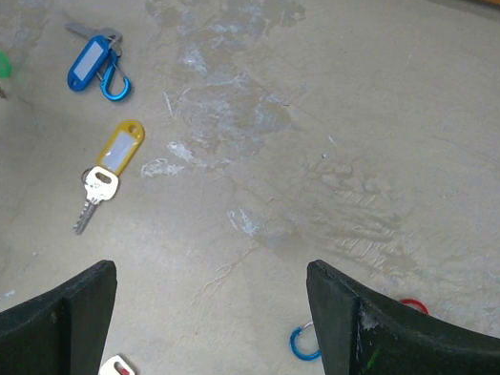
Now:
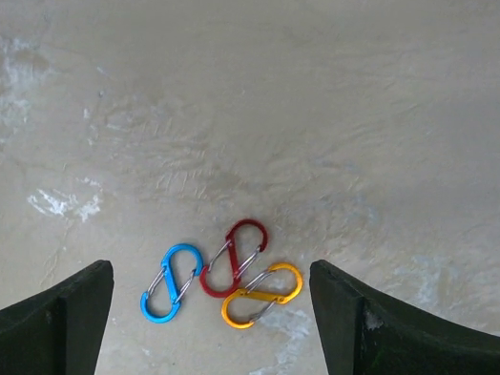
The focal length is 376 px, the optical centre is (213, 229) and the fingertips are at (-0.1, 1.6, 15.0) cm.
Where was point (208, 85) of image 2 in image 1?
[416, 181]
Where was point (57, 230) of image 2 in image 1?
[241, 246]
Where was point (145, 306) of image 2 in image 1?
[291, 339]
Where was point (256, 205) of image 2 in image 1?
[423, 292]
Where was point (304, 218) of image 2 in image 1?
[464, 319]
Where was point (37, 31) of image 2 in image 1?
[292, 95]
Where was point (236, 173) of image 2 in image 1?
[415, 258]
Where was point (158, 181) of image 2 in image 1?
[345, 240]
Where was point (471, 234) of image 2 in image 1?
out of view
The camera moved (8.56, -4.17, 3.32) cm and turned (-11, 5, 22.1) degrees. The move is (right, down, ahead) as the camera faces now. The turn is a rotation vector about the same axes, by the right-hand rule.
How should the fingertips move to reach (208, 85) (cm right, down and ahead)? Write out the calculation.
Match in image 1: (416, 181)
Lens distortion: small
Corrected for the turn = (416, 181) rotated by (11, -5, -22.1) degrees = (340, 40)
Disparity in x = 340 - 208 = 132 px
Pixels from centre = 340 - 213 = 127 px
Depth = (focal length * move right - pixels from centre * move ahead) / disparity = (376 * 8.56 - 127 * 3.32) / 132 = (3218.56 - 421.64) / 132 = 2796.92 / 132 = 21.2 cm
Right of the camera = (x - centre x) * depth / focal length = (208 - 213) * 21.2 / 376 = -0.3 cm
Down from the camera = (y - centre y) * depth / focal length = (85 - 229) * 21.2 / 376 = -8.1 cm
Offset = (right, down, depth) - fingertips = (-0.3, -8.1, 21.2) - (-0.1, 1.6, 15.0) = (-0.2, -9.7, 6.2) cm
Between the fingers? no
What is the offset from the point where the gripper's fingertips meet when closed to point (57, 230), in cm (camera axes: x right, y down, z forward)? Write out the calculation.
Match in image 1: (241, 246)
Lens distortion: small
Corrected for the turn = (241, 246) rotated by (11, -5, -22.1) degrees = (199, 170)
Disparity in x = 199 - 57 = 142 px
Pixels from centre = 199 - 213 = -14 px
Depth = (focal length * move right - pixels from centre * move ahead) / disparity = (376 * 8.56 - (-14) * 3.32) / 142 = (3218.56 - (-46.48)) / 142 = 3265.04 / 142 = 23.0 cm
Right of the camera = (x - centre x) * depth / focal length = (57 - 213) * 23.0 / 376 = -9.5 cm
Down from the camera = (y - centre y) * depth / focal length = (230 - 229) * 23.0 / 376 = 0.1 cm
Offset = (right, down, depth) - fingertips = (-9.5, 0.1, 23.0) - (-0.1, 1.6, 15.0) = (-9.4, -1.5, 8.0) cm
Between the fingers? no
